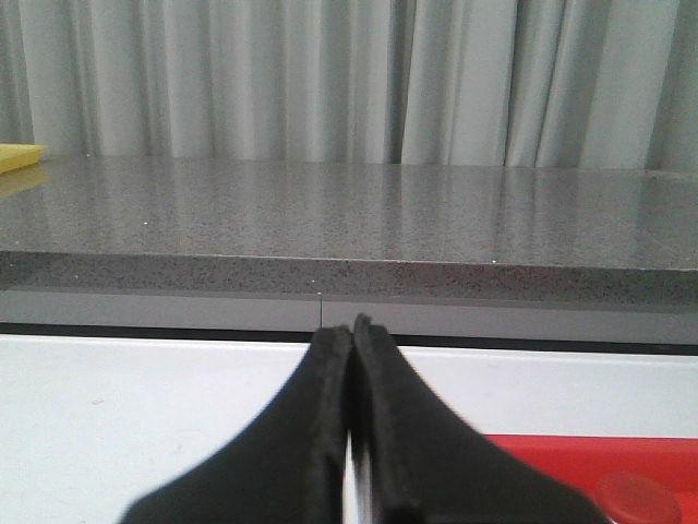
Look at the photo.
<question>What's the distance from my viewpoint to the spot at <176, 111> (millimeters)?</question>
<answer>1129 millimeters</answer>
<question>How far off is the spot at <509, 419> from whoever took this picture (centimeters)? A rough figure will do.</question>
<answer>46 centimeters</answer>
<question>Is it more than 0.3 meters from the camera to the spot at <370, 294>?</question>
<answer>yes</answer>
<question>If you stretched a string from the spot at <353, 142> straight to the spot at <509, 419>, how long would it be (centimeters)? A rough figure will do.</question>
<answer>83 centimeters</answer>
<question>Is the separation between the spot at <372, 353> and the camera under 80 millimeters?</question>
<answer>no</answer>
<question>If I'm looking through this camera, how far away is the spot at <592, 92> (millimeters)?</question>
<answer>1144 millimeters</answer>
